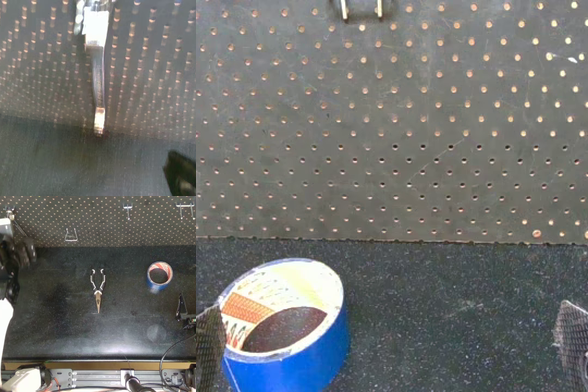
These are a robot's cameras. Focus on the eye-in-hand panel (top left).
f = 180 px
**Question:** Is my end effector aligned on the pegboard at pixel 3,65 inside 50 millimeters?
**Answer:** No

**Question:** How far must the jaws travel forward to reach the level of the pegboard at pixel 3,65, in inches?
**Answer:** Around 5.3 inches forward.

